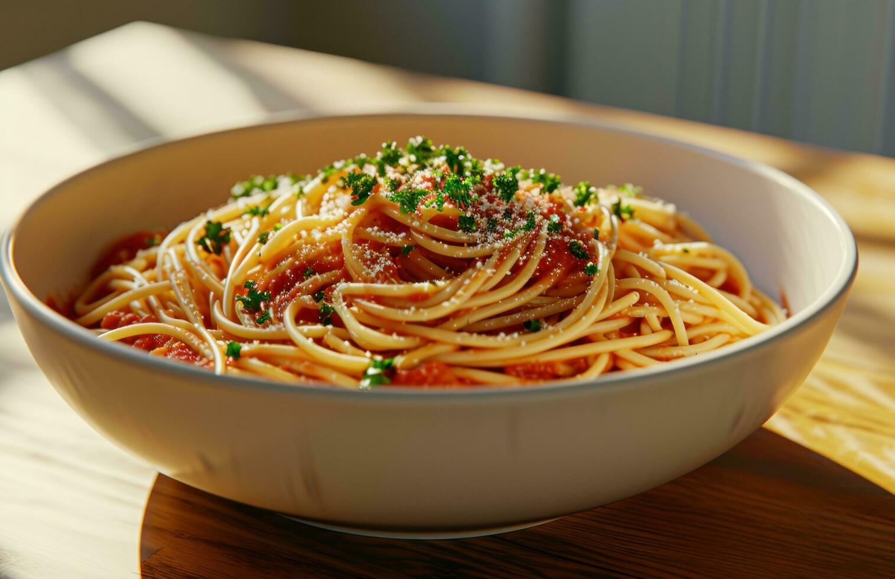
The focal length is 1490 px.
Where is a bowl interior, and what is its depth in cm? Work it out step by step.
Position in the image: (307, 145)
Endpoints: (38, 201), (839, 220)
Apparent size = sqrt((839 - 38)^2 + (220 - 201)^2) = 801 px
True size ≈ 23.8 cm
Depth = focal length * true size / apparent size = 1490 * 23.8 / 801 = 44.3 cm
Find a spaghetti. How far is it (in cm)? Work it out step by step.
Position in the image: (428, 276)
Endpoints: (79, 298), (761, 293)
Apparent size = sqrt((761 - 79)^2 + (298 - 293)^2) = 682 px
True size ≈ 17.6 cm
Depth = focal length * true size / apparent size = 1490 * 17.6 / 682 = 38.5 cm
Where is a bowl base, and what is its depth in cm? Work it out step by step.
Position in the image: (417, 534)
Endpoints: (283, 516), (554, 518)
Apparent size = sqrt((554 - 283)^2 + (518 - 516)^2) = 271 px
True size ≈ 6.0 cm
Depth = focal length * true size / apparent size = 1490 * 6.0 / 271 = 33.0 cm
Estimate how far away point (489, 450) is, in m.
0.29
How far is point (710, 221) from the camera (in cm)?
44.6
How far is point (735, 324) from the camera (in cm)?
39.2
